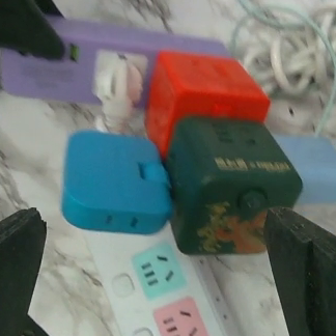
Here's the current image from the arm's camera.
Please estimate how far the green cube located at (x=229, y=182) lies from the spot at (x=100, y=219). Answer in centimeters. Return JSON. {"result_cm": 6.3}
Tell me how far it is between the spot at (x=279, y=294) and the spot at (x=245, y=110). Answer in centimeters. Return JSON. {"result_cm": 12.0}
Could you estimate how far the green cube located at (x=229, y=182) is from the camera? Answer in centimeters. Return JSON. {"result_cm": 18.5}
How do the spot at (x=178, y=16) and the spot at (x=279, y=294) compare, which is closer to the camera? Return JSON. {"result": "spot at (x=279, y=294)"}
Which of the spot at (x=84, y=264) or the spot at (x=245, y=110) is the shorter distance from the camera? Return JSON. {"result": "spot at (x=245, y=110)"}
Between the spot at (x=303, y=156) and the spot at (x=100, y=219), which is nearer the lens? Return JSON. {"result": "spot at (x=100, y=219)"}
